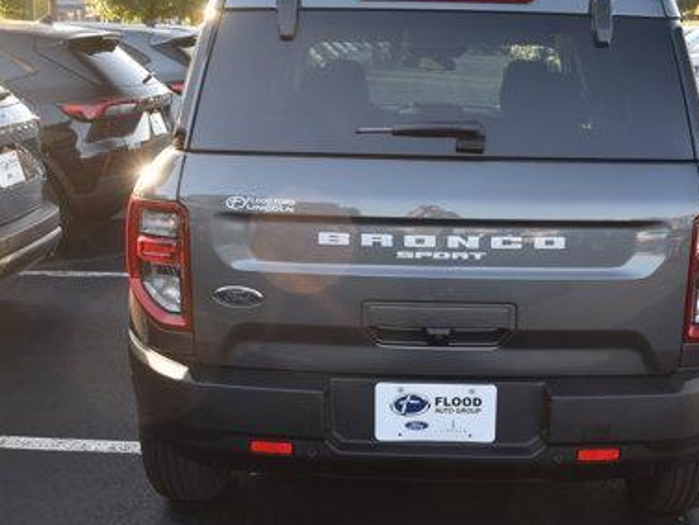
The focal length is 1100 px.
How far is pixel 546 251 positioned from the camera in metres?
3.01

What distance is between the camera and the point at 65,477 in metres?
4.30

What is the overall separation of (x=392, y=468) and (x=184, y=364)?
68 centimetres

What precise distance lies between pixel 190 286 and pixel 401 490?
1.43 metres

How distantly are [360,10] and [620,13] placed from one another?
763 mm

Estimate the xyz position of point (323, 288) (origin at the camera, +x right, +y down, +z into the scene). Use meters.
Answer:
(-0.07, 0.07, 3.05)

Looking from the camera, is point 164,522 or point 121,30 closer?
point 164,522

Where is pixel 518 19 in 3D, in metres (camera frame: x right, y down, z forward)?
(0.50, -0.72, 3.26)

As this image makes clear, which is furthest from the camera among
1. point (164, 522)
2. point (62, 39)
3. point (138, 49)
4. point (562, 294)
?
point (138, 49)

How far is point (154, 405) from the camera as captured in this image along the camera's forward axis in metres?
3.32

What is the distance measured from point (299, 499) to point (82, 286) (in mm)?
3951

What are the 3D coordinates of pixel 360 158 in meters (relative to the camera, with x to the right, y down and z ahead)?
(0.03, -0.29, 3.11)

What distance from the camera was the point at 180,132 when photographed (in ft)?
10.6

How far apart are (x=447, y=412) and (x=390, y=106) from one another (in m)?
0.94

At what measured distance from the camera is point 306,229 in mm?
3056

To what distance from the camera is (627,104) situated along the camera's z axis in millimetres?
3174

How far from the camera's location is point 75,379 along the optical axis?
18.2 ft

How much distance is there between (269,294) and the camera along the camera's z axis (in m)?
3.08

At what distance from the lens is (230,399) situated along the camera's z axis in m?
3.16

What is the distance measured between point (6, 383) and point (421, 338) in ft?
10.3

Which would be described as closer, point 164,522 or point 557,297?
point 557,297

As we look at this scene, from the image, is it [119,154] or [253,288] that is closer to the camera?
[253,288]

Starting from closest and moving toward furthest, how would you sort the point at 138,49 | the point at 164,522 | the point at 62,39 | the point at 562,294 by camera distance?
the point at 562,294, the point at 164,522, the point at 62,39, the point at 138,49
